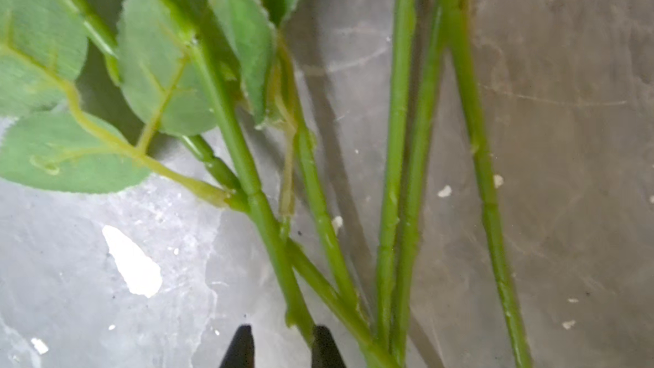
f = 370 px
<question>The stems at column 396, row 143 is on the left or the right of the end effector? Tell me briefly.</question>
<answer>Right, that's it.</answer>
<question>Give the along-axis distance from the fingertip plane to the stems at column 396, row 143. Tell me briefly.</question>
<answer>Estimated 4.1 cm.</answer>
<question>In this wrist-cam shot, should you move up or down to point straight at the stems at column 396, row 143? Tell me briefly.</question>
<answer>Move the hand up.</answer>
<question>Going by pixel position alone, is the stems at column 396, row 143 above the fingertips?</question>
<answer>Yes.</answer>
